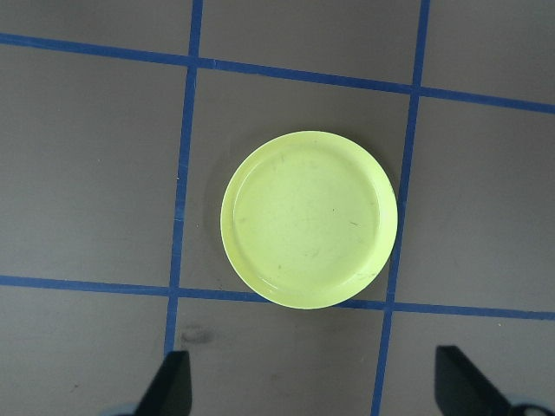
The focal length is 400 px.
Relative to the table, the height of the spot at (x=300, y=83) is 0.000 m.
